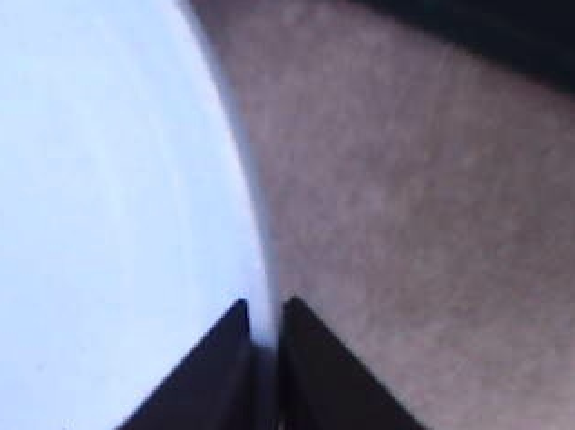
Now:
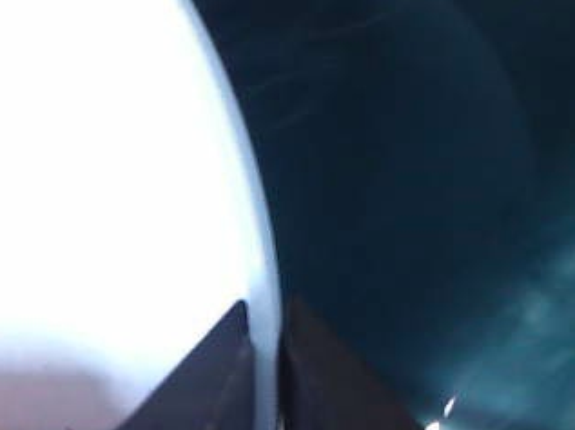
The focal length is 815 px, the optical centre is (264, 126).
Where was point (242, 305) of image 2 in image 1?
on the gripper
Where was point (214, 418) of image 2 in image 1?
on the gripper
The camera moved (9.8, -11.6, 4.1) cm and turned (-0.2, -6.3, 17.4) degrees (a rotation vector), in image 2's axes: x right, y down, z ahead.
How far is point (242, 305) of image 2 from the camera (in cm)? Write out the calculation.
In image 1: it moves with the camera, so can't triangulate
Depth by eye ≈ 11.6 cm
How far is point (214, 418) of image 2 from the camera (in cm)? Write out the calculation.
In image 1: it moves with the camera, so can't triangulate
Depth by eye ≈ 8.5 cm
